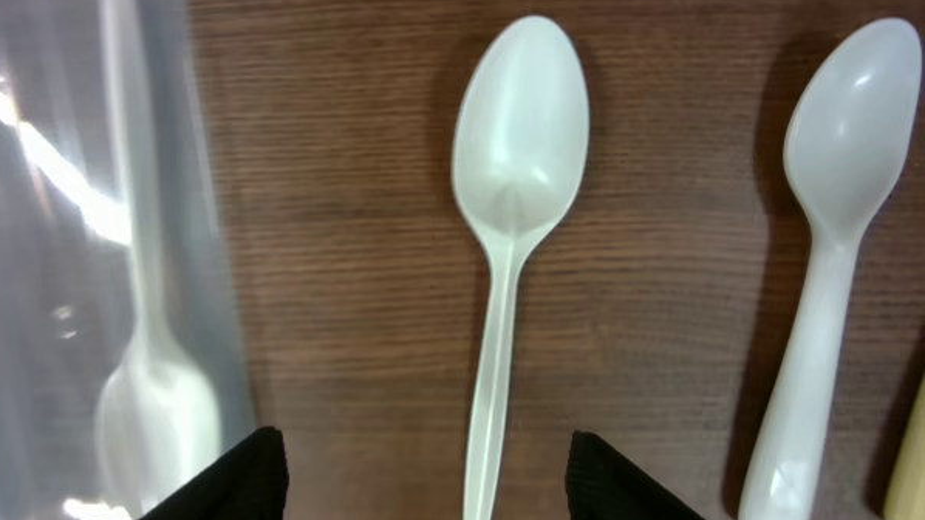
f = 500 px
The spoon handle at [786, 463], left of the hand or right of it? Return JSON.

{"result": "right"}

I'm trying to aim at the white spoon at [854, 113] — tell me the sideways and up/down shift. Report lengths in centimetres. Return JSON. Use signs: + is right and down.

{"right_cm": 11.6, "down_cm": -5.3}

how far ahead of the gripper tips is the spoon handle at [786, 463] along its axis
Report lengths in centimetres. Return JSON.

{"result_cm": 4.5}

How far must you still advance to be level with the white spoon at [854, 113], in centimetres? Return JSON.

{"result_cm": 7.0}

